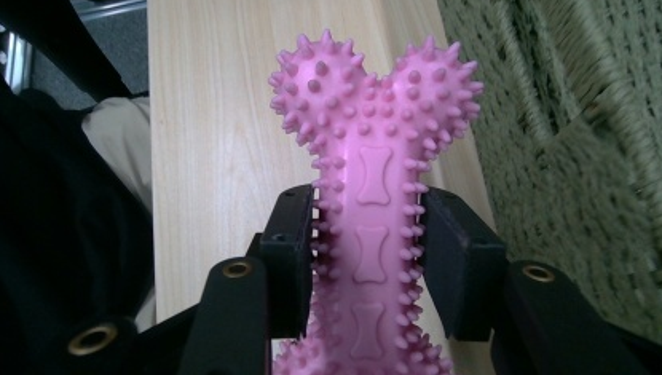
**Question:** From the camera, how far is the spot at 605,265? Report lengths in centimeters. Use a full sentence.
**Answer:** The camera sees the spot at 605,265 at a depth of 12.5 cm.

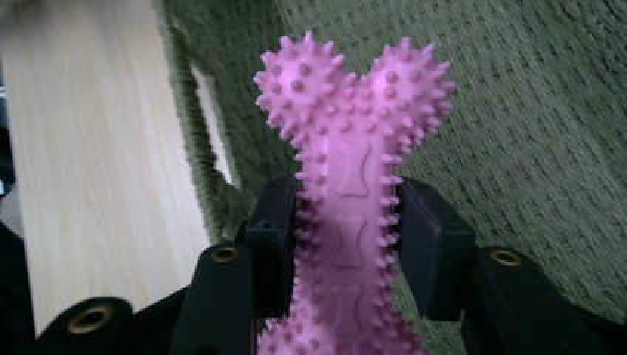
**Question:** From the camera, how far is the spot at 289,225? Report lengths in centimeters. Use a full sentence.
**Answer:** The camera sees the spot at 289,225 at a depth of 7.6 cm.

